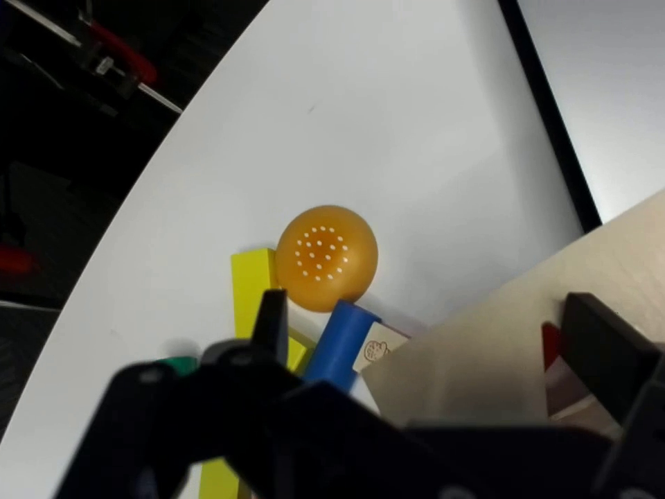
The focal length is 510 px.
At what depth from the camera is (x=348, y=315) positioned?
11.61 inches

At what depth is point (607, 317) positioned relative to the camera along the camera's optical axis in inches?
5.39

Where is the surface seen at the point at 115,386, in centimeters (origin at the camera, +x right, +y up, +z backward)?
(-4.5, -2.8, -10.4)

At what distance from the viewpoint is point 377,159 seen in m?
0.333

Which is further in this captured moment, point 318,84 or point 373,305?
point 318,84

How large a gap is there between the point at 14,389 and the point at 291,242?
4.920ft

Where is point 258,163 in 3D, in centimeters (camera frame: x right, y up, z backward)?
(-5.4, 6.2, -36.6)

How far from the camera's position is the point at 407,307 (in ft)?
1.010

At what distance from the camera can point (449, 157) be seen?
0.316m

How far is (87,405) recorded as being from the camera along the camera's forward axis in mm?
381

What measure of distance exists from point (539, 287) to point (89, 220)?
1.478 metres

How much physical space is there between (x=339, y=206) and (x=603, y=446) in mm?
259

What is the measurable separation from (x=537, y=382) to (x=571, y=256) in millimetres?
41

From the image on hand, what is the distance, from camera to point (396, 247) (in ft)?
1.041

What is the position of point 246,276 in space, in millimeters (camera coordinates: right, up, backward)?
(-57, -18, -336)

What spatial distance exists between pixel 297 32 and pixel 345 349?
234mm

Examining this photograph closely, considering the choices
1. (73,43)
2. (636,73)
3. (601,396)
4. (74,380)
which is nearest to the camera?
(601,396)

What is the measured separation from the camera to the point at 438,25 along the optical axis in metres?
0.334

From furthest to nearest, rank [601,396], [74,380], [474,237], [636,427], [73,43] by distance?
[74,380] > [73,43] > [474,237] > [601,396] > [636,427]

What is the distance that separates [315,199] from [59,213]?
1.390m

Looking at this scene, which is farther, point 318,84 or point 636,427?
point 318,84

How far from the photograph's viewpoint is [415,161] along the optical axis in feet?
1.061
